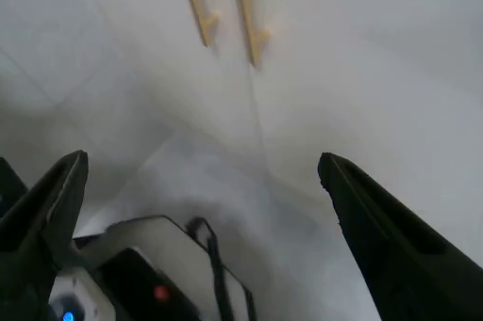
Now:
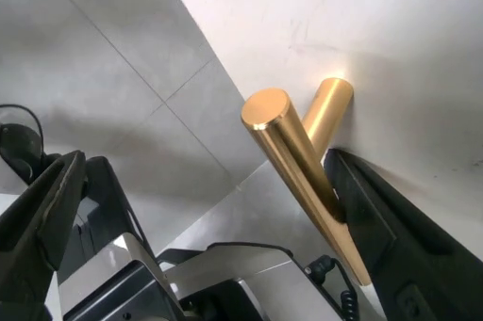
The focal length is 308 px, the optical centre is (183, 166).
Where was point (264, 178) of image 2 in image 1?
[148, 171]
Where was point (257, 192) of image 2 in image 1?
[143, 183]
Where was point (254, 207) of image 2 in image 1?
[143, 196]
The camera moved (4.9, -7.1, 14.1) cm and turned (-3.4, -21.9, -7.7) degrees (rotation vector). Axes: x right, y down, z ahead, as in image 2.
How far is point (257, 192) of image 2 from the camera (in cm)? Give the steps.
Match in image 1: (143, 183)
Lens distortion: small
With the camera's turn undone = (143, 183) rotated by (3.4, 21.9, 7.7) degrees = (262, 167)
Parallax in y = 167 - 192 = -25 px
Pixels from centre = 167 - 166 = 1 px
Depth = (focal length · move down - pixels from centre · move ahead) / parallax = (308 · (-7.1) - 1 · 14.1) / (-25) = (-2186.8 - 14.1) / (-25) = -2200.9 / (-25) = 88.0 cm
